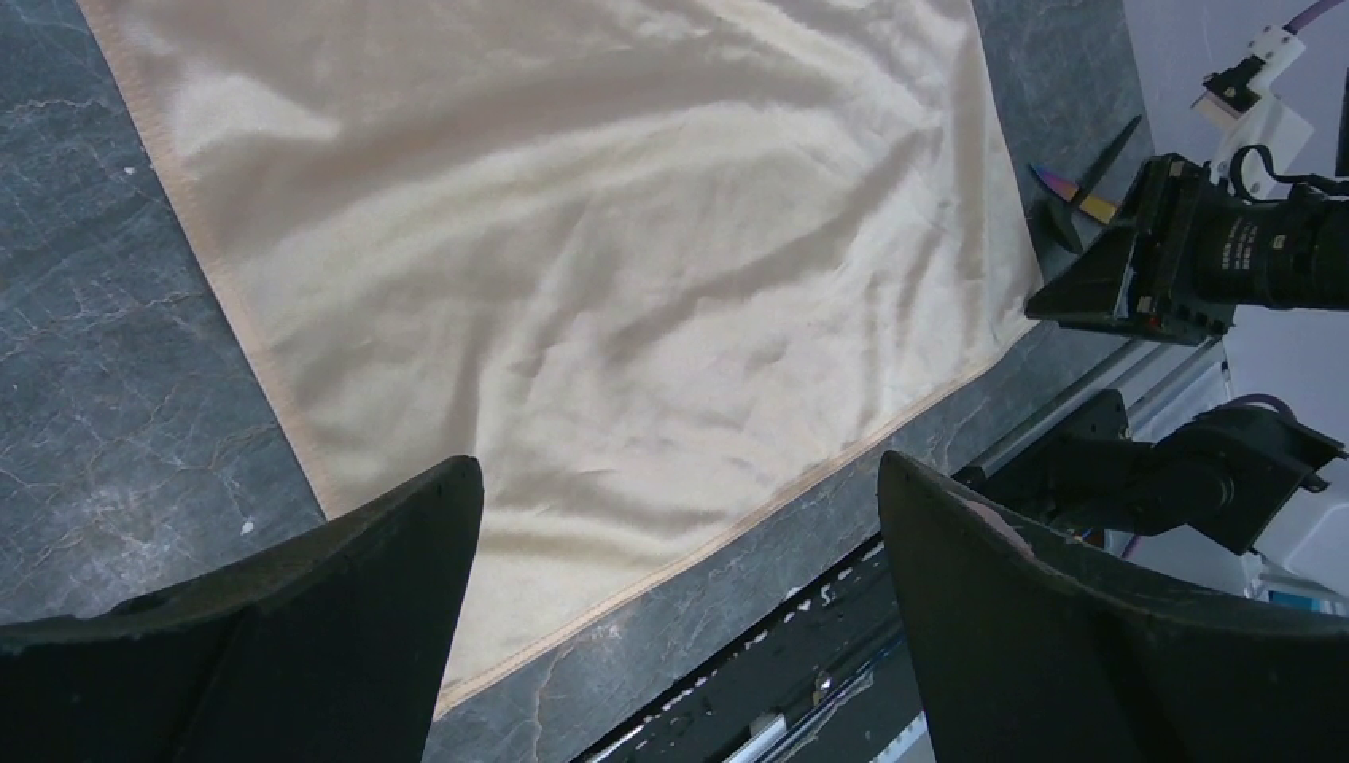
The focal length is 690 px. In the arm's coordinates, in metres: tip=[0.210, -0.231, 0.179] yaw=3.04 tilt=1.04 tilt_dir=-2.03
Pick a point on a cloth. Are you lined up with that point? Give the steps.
Cloth: pixel (611, 242)
Going straight down, the gripper lands at: (479, 450)
Gap right in the image ~ 0.060 m
Gap up in the image ~ 0.098 m
Image right, in the arm's axes = (cos(yaw), sin(yaw)) = (cos(3.04), sin(3.04)) = (-0.995, 0.101)
Image up, in the arm's axes = (-sin(yaw), cos(yaw)) = (-0.101, -0.995)
Move = gap right * image right + gap up * image up = 0.060 * (-0.995, 0.101) + 0.098 * (-0.101, -0.995) = (-0.070, -0.091) m
Target = tip + move = (0.210, -0.231) + (-0.070, -0.091) = (0.140, -0.322) m
Distance to move = sqrt((-0.070)**2 + (-0.091)**2) = 0.115 m
Lined up (within 0.02 m)? 0.115 >= 0.02, so no
